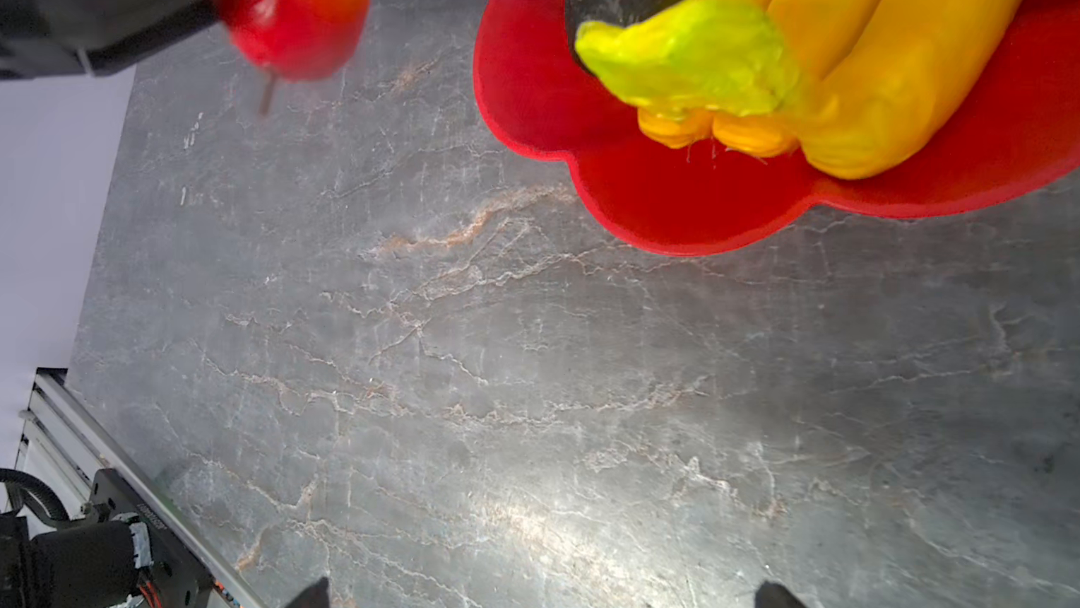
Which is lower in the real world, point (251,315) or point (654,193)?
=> point (251,315)
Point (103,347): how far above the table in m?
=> ~0.000 metres
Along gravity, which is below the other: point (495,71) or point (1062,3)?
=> point (1062,3)
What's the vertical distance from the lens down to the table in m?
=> ~0.209 metres
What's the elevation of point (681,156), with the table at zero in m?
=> ~0.031 metres
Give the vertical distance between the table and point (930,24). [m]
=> ~0.046 metres
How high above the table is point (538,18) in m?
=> ~0.042 metres
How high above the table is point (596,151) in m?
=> ~0.046 metres
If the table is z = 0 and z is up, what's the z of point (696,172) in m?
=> ~0.033 metres
